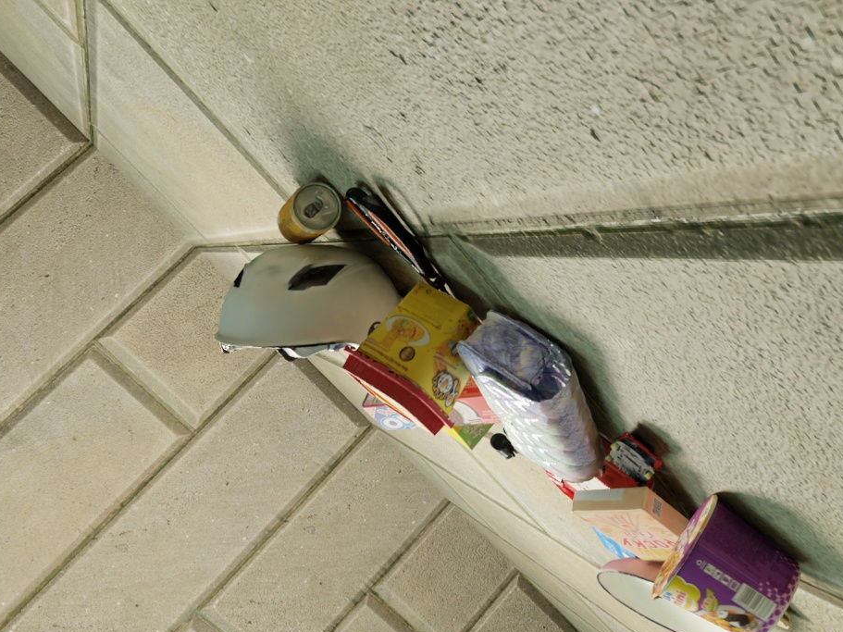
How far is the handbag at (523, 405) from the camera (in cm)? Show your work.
Opposite edges: (487, 312), (587, 480)
Real size ≈ 19.9 cm
Size in pixels = √((587 - 487)² + (480 - 312)²) = 196 px
Focal length ≈ 850 px
Depth = focal length · real size / size in pixels = 850 · 19.9 / 196 = 86.3 cm
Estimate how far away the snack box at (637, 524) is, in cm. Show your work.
Opposite edges: (576, 491), (666, 558)
Real size ≈ 11.8 cm
Size in pixels = √((666 - 576)² + (558 - 491)²) = 112 px
Depth = focal length · real size / size in pixels = 850 · 11.8 / 112 = 89.6 cm
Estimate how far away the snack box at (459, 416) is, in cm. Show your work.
Opposite edges: (381, 403), (484, 399)
Real size ≈ 12.7 cm
Size in pixels = √((484 - 381)² + (403 - 399)²) = 103 px
Depth = focal length · real size / size in pixels = 850 · 12.7 / 103 = 104.8 cm
